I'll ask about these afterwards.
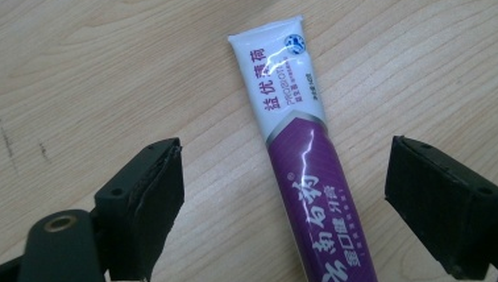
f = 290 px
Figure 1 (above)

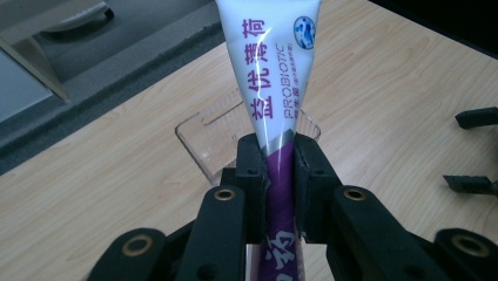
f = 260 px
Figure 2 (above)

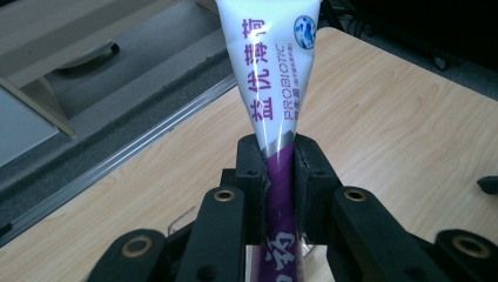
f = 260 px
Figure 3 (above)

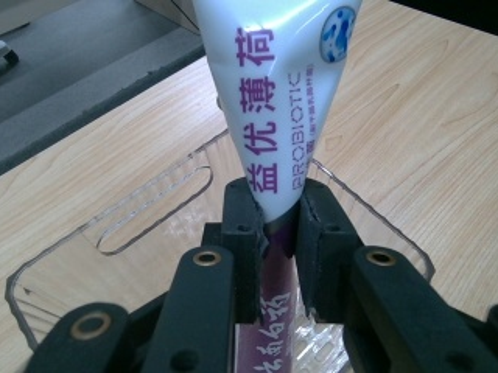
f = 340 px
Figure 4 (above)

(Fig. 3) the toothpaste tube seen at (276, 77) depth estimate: 9.4 centimetres
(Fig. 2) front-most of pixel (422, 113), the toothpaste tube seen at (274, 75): the toothpaste tube seen at (274, 75)
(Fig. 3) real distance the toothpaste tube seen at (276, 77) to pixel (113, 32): 136.2 centimetres
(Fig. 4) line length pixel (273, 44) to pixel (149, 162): 23.3 centimetres
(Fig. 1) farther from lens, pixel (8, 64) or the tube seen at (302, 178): pixel (8, 64)
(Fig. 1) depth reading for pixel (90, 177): 17.7 centimetres
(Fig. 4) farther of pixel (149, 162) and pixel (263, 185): pixel (149, 162)
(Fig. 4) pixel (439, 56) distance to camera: 34.4 centimetres
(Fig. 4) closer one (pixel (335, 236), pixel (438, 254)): pixel (335, 236)
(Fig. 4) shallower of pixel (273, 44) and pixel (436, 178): pixel (273, 44)
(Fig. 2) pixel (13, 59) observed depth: 108.2 centimetres
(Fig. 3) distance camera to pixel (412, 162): 33.8 centimetres
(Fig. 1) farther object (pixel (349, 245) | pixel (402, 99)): pixel (402, 99)
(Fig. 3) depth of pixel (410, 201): 31.1 centimetres
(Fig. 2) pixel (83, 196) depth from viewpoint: 34.5 centimetres
